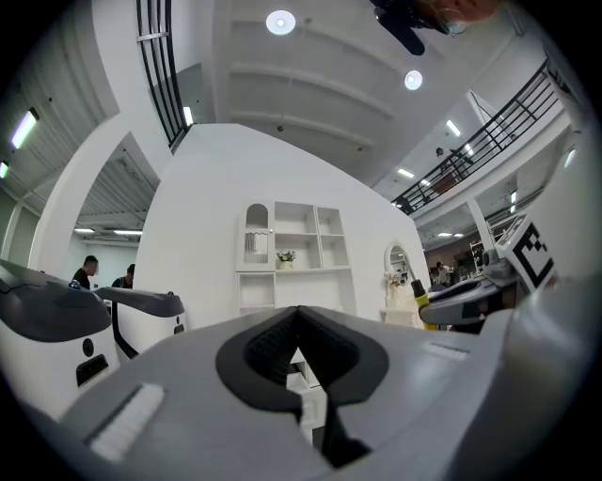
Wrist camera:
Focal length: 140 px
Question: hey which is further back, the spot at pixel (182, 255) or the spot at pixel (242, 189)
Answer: the spot at pixel (242, 189)

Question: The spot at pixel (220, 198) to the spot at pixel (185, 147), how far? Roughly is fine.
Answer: 1.1 m

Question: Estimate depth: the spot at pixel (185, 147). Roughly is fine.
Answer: 1.5 m

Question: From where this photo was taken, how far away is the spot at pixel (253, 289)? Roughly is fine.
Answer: 1.2 m

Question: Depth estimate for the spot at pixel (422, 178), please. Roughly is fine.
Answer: 4.4 m

